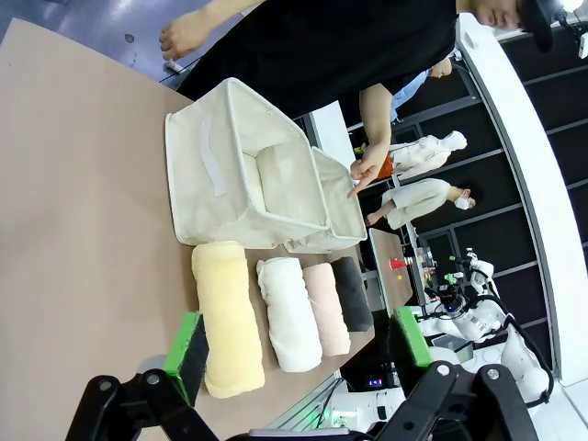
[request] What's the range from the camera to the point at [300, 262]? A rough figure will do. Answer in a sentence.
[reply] The camera is separated from the point at [300, 262] by 31 inches.
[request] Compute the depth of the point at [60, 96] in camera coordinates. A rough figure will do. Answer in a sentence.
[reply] The point at [60, 96] is at a depth of 13 inches.
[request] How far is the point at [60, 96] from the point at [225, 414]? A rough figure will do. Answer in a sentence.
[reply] The point at [60, 96] and the point at [225, 414] sit about 19 inches from each other.
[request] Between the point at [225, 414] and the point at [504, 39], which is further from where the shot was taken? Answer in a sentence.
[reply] Between the point at [504, 39] and the point at [225, 414], the one lying at greater depth is the point at [504, 39].
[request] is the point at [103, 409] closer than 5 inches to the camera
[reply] yes
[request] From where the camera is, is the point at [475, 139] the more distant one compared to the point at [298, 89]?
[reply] yes
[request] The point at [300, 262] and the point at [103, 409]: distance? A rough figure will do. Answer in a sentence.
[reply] Measured in 3D, the distance from the point at [300, 262] to the point at [103, 409] is 28 inches.
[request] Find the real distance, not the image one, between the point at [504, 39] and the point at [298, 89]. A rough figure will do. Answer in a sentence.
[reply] The point at [298, 89] lies at a distance from the point at [504, 39] of about 195 inches.
